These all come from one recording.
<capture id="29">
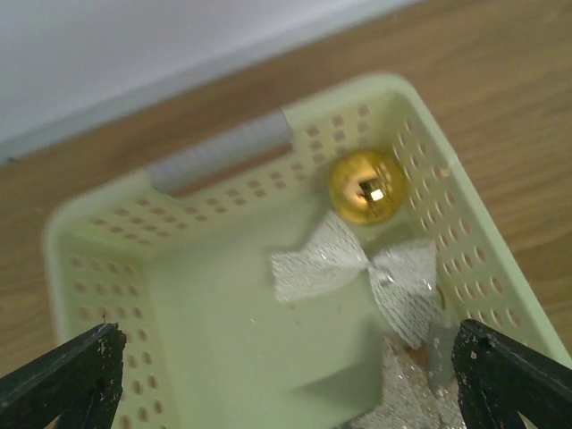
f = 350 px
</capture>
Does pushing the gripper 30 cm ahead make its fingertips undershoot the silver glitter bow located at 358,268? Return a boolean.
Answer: False
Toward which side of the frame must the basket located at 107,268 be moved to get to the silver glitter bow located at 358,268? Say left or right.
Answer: right
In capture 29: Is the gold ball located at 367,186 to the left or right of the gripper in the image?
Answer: right
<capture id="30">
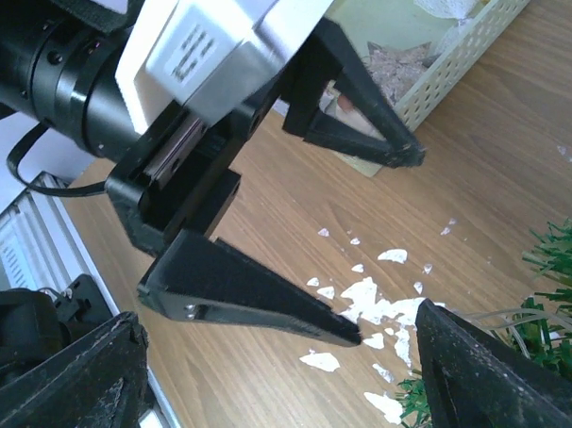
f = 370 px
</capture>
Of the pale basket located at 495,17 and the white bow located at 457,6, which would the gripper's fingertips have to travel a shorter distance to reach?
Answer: pale basket
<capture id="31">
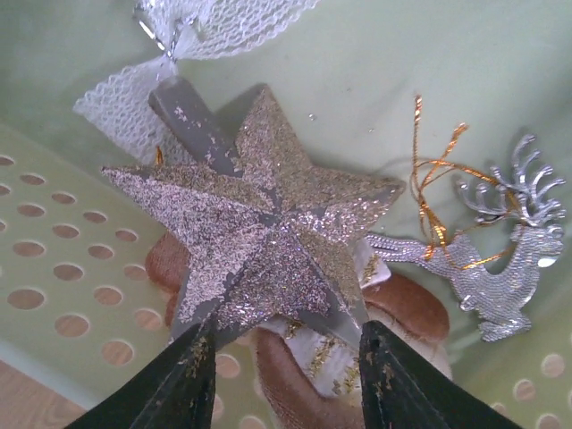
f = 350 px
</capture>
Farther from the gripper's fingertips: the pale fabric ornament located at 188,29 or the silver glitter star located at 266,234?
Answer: pale fabric ornament
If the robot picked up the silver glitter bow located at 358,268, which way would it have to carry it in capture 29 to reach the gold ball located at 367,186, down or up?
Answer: up
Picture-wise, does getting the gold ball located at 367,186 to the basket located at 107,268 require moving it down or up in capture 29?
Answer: down
